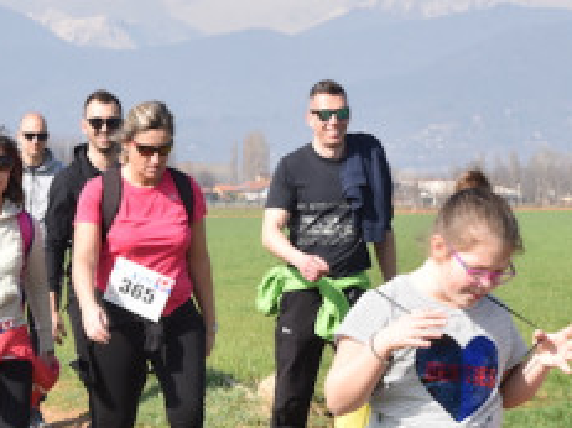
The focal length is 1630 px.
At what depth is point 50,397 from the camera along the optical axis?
15.4 metres

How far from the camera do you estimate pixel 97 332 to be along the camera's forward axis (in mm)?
8473

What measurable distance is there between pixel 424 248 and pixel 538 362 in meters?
0.57

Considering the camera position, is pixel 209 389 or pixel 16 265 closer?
pixel 16 265

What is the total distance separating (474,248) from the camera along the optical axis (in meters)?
5.02

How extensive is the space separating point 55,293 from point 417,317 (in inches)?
241

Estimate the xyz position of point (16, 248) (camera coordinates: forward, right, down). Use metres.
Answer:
(8.64, -1.43, 0.18)

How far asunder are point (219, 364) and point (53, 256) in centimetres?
1041

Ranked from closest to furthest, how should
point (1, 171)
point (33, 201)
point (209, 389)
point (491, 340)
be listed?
point (491, 340) → point (1, 171) → point (33, 201) → point (209, 389)

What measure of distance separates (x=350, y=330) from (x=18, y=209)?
4.04m

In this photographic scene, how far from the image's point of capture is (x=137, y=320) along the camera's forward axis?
872cm

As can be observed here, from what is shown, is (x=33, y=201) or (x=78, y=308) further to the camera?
(x=33, y=201)

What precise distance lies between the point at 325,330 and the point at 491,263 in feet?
13.7

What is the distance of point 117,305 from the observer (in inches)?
340

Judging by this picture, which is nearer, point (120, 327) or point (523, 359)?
point (523, 359)

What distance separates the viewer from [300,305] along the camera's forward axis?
990 centimetres

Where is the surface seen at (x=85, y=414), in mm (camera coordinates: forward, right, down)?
(14334, -1774, 1771)

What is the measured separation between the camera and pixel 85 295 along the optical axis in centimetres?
851

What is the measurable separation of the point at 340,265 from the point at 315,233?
245 millimetres

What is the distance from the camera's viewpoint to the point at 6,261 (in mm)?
8578

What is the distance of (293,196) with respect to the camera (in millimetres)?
9837

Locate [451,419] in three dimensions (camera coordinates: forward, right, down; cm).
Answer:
(513, 52, 65)

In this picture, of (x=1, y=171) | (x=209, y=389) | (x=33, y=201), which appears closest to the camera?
(x=1, y=171)
